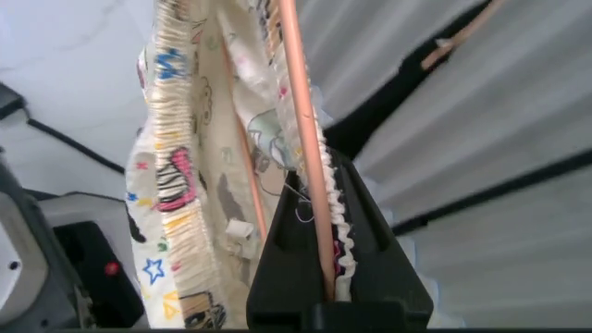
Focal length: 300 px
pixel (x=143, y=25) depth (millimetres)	1350
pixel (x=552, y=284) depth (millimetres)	1037
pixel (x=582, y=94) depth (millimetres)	822
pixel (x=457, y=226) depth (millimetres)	1291
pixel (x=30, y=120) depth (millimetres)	989
